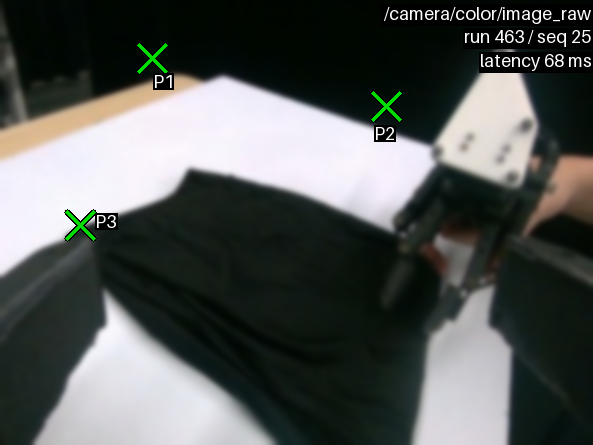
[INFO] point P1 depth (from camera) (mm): 1519
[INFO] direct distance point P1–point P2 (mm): 996
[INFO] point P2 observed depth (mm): 1017
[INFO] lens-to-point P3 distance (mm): 337
